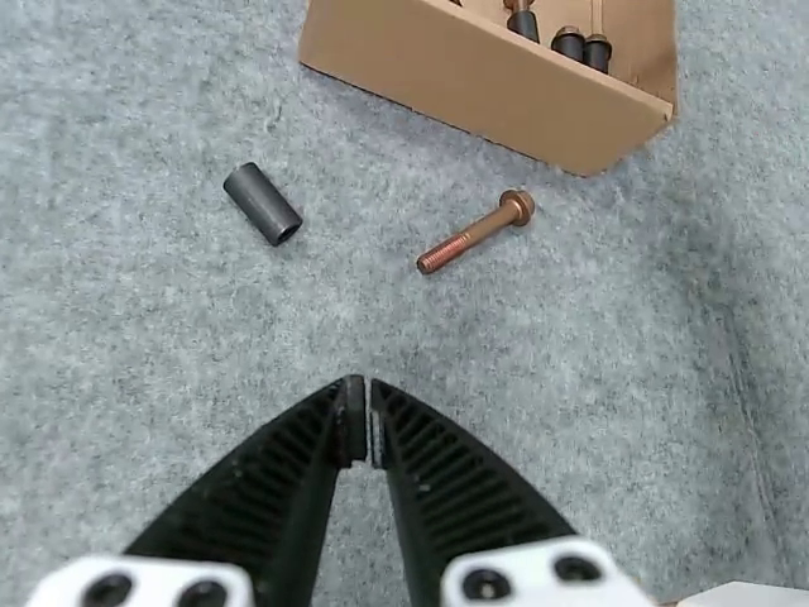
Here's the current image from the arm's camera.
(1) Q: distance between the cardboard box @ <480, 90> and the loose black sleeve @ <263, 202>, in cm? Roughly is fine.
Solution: 12 cm.
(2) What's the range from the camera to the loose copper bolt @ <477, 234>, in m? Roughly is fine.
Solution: 0.27 m.
